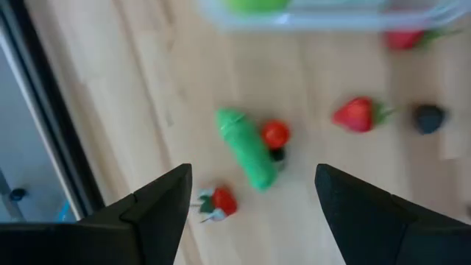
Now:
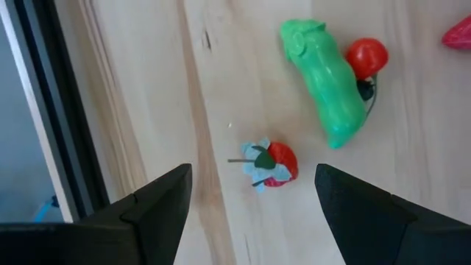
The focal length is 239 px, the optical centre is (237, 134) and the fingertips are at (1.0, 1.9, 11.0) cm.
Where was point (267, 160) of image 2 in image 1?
[208, 206]
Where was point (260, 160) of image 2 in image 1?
[203, 207]
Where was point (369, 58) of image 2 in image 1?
[275, 137]
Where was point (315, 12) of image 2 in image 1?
[242, 97]
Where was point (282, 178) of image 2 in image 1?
[220, 217]
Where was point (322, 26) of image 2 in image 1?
[240, 120]
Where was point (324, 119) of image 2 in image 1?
[247, 176]
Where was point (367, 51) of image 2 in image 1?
[273, 133]
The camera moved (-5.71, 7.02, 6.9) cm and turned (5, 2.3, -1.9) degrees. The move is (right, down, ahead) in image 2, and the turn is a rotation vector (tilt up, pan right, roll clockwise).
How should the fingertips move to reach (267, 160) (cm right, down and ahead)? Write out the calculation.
In image 1: (208, 206)
Lens distortion: small
With the camera's turn undone = (208, 206) rotated by (-5, -2.3, 1.9) degrees = (194, 229)
Shift in x = 194 − 267 = -73 px
Pixels from centre = 194 − 237 = -43 px
Depth = (focal length × move right − pixels from centre × move ahead) ÷ shift = (239 × (-5.71) − (-43) × 6.9) ÷ (-73) = (-1364.69 − (-296.7)) ÷ (-73) = -1067.99 ÷ (-73) = 14.6 cm
Right of the camera = (x − centre x) × depth ÷ focal length = (267 − 237) × 14.6 ÷ 239 = 1.8 cm
Down from the camera = (y − centre y) × depth ÷ focal length = (160 − 134) × 14.6 ÷ 239 = 1.6 cm
From the fingertips = (right, down, depth) − fingertips = (1.8, 1.6, 14.6) − (1.0, 1.9, 11.0) = (0.8, -0.3, 3.6) cm
Would the fingertips close on that exact spot? no
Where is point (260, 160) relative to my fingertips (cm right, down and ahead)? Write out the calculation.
In image 1: (203, 207)
Lens distortion: small
With the camera's turn undone = (203, 207) rotated by (-5, -2.3, 1.9) degrees = (189, 230)
Shift in x = 189 − 260 = -71 px
Pixels from centre = 189 − 237 = -48 px
Depth = (focal length × move right − pixels from centre × move ahead) ÷ shift = (239 × (-5.71) − (-48) × 6.9) ÷ (-71) = (-1364.69 − (-331.2)) ÷ (-71) = -1033.49 ÷ (-71) = 14.6 cm
Right of the camera = (x − centre x) × depth ÷ focal length = (260 − 237) × 14.6 ÷ 239 = 1.4 cm
Down from the camera = (y − centre y) × depth ÷ focal length = (160 − 134) × 14.6 ÷ 239 = 1.6 cm
From the fingertips = (right, down, depth) − fingertips = (1.4, 1.6, 14.6) − (1.0, 1.9, 11.0) = (0.4, -0.3, 3.6) cm
Would the fingertips close on that exact spot? no
